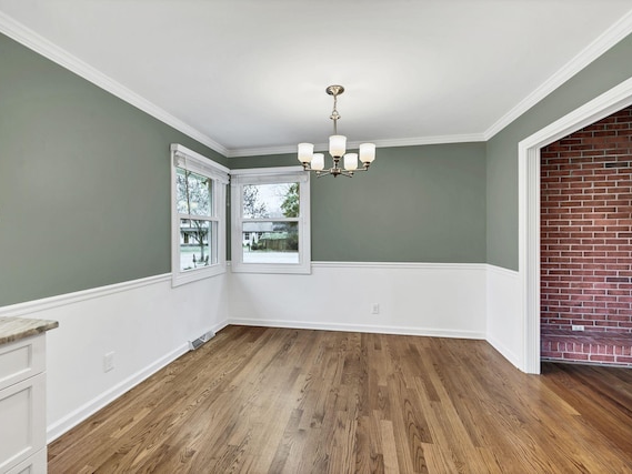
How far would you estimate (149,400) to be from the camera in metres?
2.40

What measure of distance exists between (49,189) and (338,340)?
10.1ft

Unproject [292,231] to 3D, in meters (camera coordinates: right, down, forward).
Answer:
(-0.33, -0.08, 4.35)

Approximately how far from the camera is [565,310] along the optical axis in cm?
343

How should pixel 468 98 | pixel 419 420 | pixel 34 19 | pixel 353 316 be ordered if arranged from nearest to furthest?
pixel 34 19 → pixel 419 420 → pixel 468 98 → pixel 353 316

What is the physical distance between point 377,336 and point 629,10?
3.41m

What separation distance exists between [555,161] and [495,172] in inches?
21.6

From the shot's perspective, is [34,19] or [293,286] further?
[293,286]

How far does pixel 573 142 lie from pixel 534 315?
6.13 ft

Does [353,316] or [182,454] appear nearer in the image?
[182,454]

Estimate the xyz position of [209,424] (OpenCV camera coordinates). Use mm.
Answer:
(-712, 1249, 2098)

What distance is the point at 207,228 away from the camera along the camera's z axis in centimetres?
406

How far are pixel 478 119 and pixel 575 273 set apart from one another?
6.22ft

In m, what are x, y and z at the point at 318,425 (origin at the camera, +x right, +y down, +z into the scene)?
(0.01, 1.25, 2.10)

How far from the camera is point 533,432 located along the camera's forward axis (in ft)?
6.76

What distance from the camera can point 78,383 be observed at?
6.88ft

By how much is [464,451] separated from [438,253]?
2.44 meters

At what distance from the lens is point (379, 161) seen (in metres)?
4.07

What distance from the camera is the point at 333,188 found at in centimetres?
418

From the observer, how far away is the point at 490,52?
6.88ft

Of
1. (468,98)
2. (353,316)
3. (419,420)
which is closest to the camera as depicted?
(419,420)

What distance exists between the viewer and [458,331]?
12.9ft
